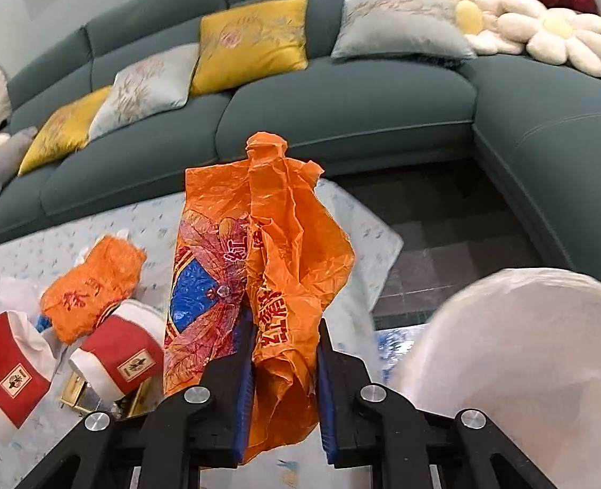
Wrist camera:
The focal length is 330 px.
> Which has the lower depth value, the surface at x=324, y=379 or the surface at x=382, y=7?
the surface at x=324, y=379
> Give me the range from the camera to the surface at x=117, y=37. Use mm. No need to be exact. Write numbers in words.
one thousand one hundred twenty-four millimetres
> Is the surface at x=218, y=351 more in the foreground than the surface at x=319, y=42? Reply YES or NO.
YES
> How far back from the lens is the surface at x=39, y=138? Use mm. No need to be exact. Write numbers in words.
nine hundred ninety-seven millimetres
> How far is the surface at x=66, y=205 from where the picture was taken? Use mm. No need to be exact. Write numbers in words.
eight hundred seventy-six millimetres
